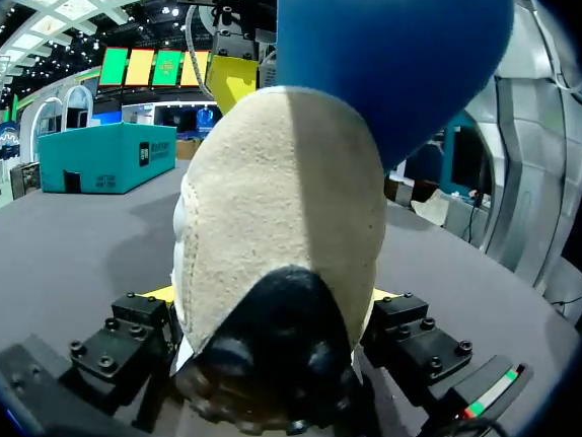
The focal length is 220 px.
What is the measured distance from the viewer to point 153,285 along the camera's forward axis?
137 millimetres

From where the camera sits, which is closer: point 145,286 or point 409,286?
point 145,286

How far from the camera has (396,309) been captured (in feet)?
0.233

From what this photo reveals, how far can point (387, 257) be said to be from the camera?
22.8cm

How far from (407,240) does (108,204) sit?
47.7 cm

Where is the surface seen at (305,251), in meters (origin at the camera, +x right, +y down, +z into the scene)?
(0.004, 0.008, 0.052)

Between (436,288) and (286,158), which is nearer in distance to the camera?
(286,158)

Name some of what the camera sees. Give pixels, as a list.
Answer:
- blue underside [397, 48]

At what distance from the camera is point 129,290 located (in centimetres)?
12.2

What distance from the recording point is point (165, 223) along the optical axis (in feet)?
0.797

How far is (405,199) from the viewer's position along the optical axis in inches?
143.16

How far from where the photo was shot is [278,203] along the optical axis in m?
0.052

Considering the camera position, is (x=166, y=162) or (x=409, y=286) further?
(x=166, y=162)

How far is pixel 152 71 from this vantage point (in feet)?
12.473

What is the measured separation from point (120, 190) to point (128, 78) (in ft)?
20.358

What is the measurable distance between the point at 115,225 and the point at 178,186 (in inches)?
9.34

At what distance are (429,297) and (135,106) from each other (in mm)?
6446

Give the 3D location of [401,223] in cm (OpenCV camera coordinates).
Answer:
(19.3, 1.1, 34.3)
